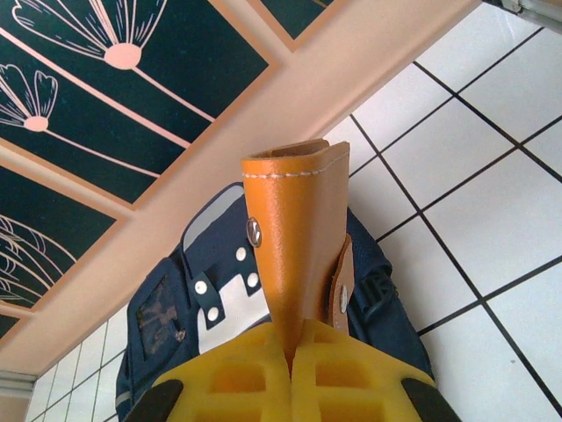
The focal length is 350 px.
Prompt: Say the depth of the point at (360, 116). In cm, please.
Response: 45.8 centimetres

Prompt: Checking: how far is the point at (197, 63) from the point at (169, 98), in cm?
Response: 6.0 centimetres

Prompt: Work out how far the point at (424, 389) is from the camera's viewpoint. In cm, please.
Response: 5.9 centimetres

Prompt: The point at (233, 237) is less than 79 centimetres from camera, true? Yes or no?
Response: yes

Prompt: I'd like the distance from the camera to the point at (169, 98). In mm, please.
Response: 455 millimetres

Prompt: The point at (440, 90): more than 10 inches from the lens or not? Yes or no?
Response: yes

